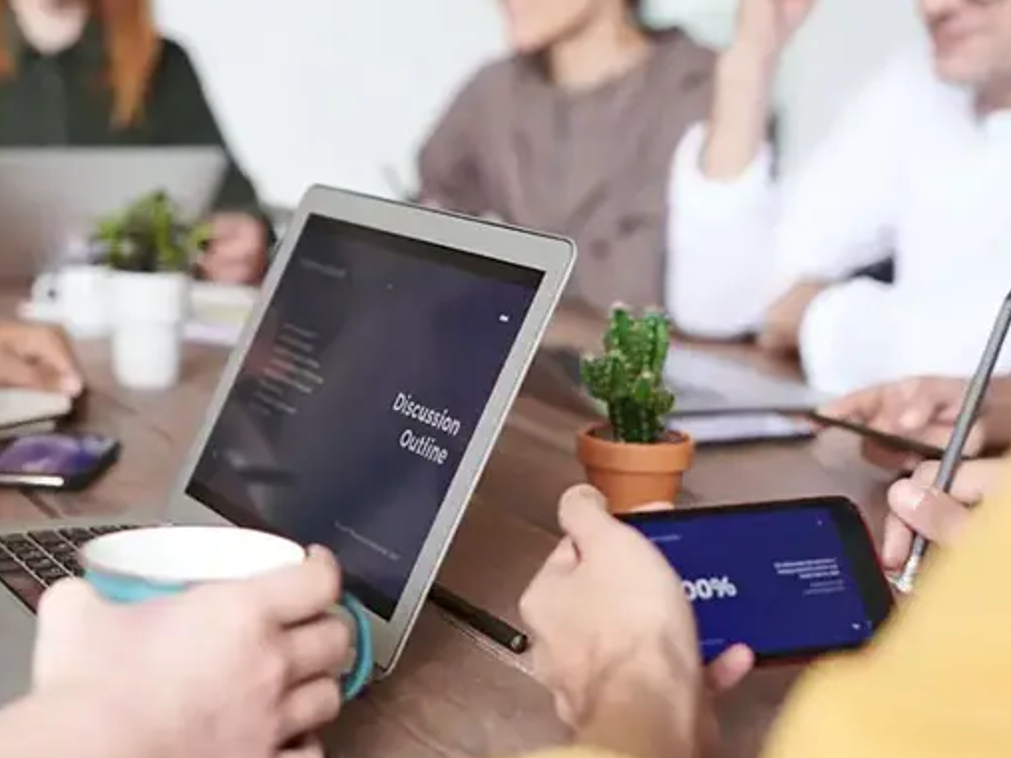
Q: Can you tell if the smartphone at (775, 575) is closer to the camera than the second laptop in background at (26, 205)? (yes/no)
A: Yes
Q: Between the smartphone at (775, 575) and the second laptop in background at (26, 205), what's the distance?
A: 1.11 m
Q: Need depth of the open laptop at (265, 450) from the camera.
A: 1.37 m
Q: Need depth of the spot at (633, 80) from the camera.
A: 2.68 m
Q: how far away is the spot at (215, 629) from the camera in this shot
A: 1.09 m
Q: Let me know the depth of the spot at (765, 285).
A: 2.14 m
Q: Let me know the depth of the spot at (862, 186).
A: 2.14 m
